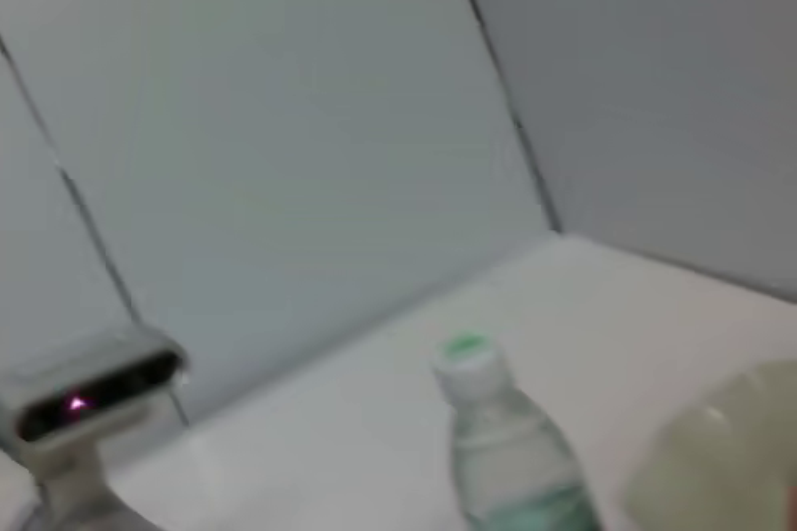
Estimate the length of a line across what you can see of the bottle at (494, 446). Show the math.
Real size ≈ 5.3 cm
Opposite edges: (452, 461), (557, 426)
Size in pixels = √((557 − 452)² + (461 − 426)²) = 111 px
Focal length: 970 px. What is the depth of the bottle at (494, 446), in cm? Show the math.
Depth = focal length × real size / size in pixels = 970 × 5.3 / 111 = 46.3 cm
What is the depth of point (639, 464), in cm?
61.0
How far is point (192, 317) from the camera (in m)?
0.885
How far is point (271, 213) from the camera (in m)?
0.890
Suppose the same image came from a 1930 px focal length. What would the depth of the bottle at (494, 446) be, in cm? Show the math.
Depth = focal length × real size / size in pixels = 1930 × 5.3 / 111 = 92.2 cm
